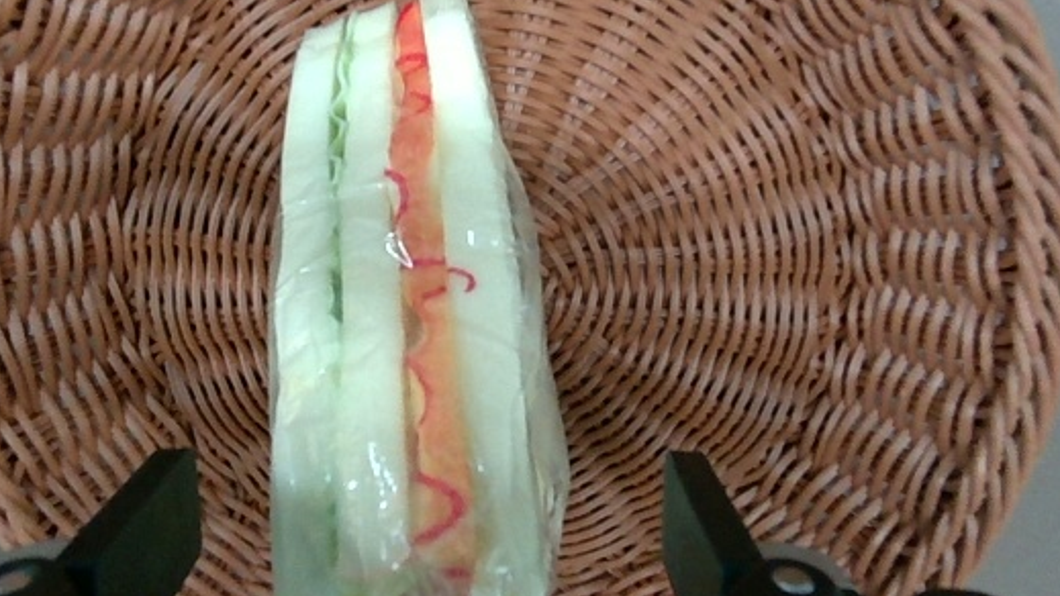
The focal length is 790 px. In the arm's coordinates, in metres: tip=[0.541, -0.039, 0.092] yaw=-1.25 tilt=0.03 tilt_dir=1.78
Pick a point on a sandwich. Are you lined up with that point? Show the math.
Sandwich: at (411, 325)
Going straight down, the gripper lands at: (436, 464)
Error right in the image ≈ -0.003 m
Error up in the image ≈ 0.033 m
Image right, in the arm's axes = (cos(yaw), sin(yaw)) = (cos(-1.25), sin(-1.25)) = (0.315, -0.949)
Image up, in the arm's axes = (-sin(yaw), cos(yaw)) = (0.949, 0.315)
Move = error right × image right + error up × image up = -0.003 × (0.315, -0.949) + 0.033 × (0.949, 0.315) = (0.030, 0.013) m
Goal = tip + move = (0.541, -0.039) + (0.030, 0.013) = (0.571, -0.026) m
Length of the move = √(0.030² + 0.013²) = 0.033 m
Lined up (within 0.02 m)? 0.033 ≥ 0.02, so no
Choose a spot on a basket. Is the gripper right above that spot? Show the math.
Basket: at (817, 219)
Going straight down, the gripper lands at: (436, 464)
Error right in the image ≈ 0.106 m
Error up in the image ≈ 0.036 m
Image right, in the arm's axes = (cos(yaw), sin(yaw)) = (cos(-1.25), sin(-1.25)) = (0.315, -0.949)
Image up, in the arm's axes = (-sin(yaw), cos(yaw)) = (0.949, 0.315)
Move = error right × image right + error up × image up = 0.106 × (0.315, -0.949) + 0.036 × (0.949, 0.315) = (0.068, -0.089) m
Goal = tip + move = (0.541, -0.039) + (0.068, -0.089) = (0.609, -0.128) m
Length of the move = √(0.068² + (-0.089)²) = 0.112 m
Lined up (within 0.02 m)? 0.112 ≥ 0.02, so no
